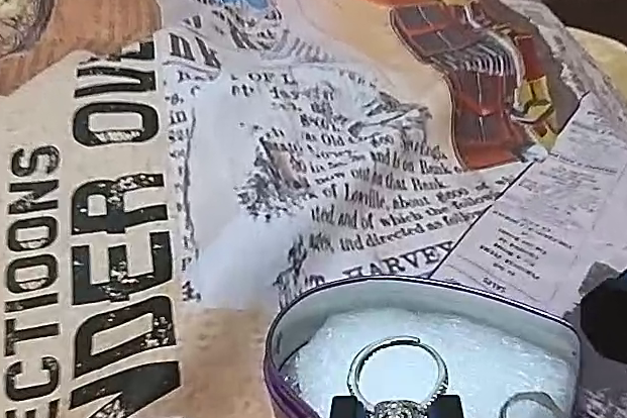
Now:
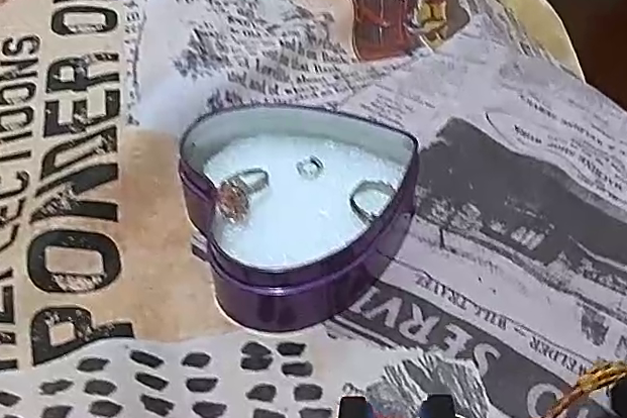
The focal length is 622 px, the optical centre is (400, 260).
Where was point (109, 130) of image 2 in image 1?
[160, 303]
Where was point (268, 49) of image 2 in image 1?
[357, 167]
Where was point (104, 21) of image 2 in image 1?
[141, 125]
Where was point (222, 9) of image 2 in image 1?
[292, 104]
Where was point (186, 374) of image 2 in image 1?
out of view
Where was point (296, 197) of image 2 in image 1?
out of view
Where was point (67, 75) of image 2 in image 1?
[97, 207]
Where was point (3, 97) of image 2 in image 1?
[16, 238]
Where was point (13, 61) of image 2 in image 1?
[26, 183]
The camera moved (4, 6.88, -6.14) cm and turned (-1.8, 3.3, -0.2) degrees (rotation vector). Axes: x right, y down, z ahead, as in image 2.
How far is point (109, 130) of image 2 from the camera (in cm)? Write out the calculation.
Same point in image 1: (160, 303)
Lens distortion: too large to triangulate
Estimated depth ≈ 25.9 cm
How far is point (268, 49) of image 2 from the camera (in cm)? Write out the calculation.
Same point in image 1: (357, 167)
Lens distortion: too large to triangulate
Estimated depth ≈ 32.8 cm
